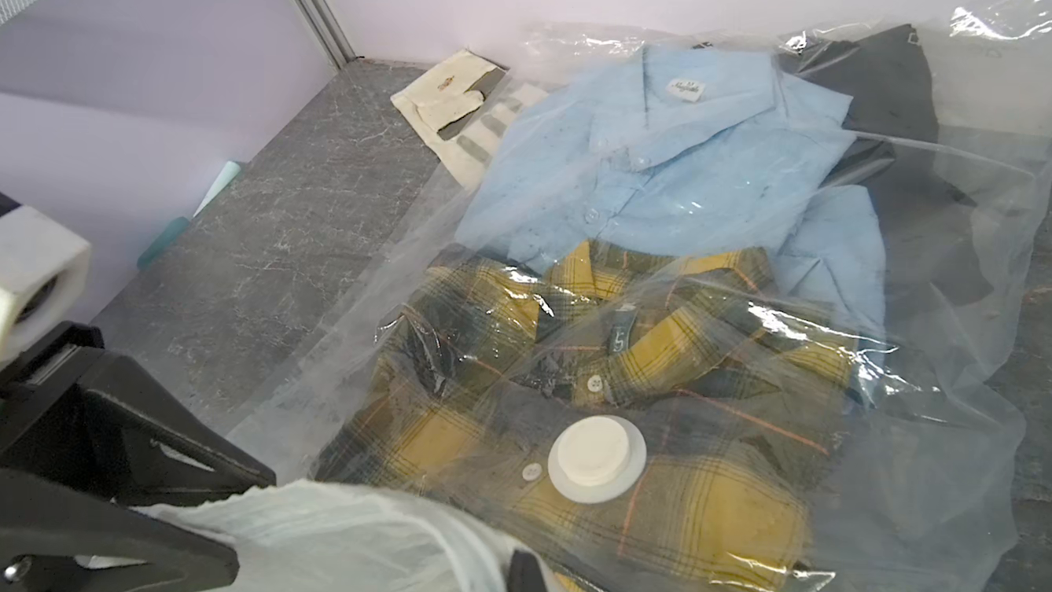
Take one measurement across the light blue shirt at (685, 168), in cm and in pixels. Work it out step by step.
Physical size ≈ 31.2 cm
Edges: (505, 137), (870, 201)
Size in pixels = √((870 − 505)² + (201 − 137)²) = 371 px
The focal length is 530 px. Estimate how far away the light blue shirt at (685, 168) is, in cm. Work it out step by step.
Distance = focal length × physical size / size in pixels = 530 × 31.2 / 371 = 44.6 cm
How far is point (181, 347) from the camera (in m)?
0.596
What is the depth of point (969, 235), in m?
0.344
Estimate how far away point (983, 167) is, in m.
0.370
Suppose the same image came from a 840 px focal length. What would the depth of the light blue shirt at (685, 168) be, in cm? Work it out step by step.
Distance = focal length × physical size / size in pixels = 840 × 31.2 / 371 = 70.6 cm
